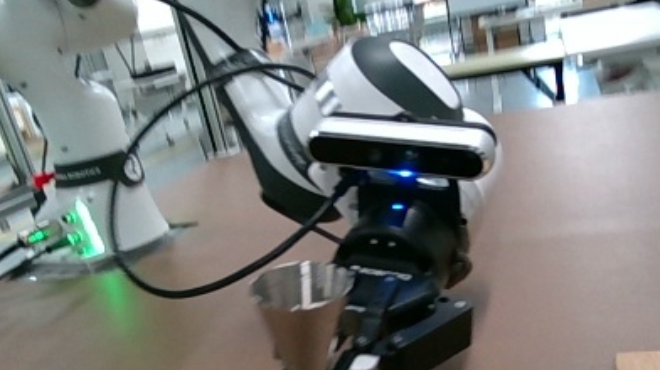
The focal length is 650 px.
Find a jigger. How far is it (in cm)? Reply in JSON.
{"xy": [302, 295], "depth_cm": 32.8}
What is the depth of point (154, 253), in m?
0.962
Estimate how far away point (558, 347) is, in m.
0.519
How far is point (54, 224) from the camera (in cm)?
95.5
